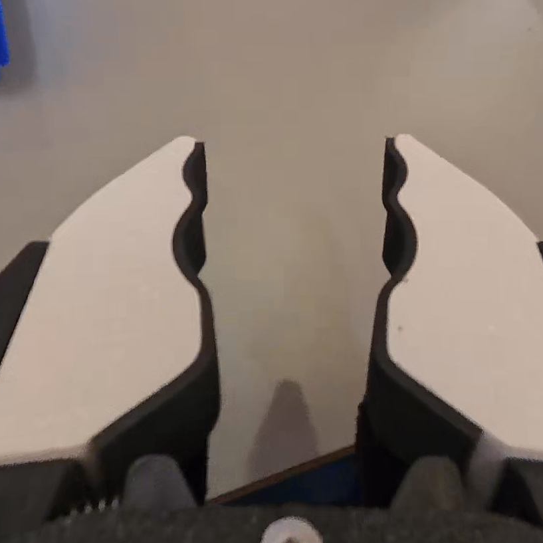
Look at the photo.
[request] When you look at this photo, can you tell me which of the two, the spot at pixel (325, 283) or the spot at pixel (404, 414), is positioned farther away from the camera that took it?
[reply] The spot at pixel (325, 283)
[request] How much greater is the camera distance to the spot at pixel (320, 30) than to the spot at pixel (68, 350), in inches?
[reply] 7.8 inches
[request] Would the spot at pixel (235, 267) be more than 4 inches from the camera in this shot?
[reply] Yes
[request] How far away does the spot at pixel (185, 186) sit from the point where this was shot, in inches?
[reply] 4.1 inches
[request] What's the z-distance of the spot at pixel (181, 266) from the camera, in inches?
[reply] 3.5 inches
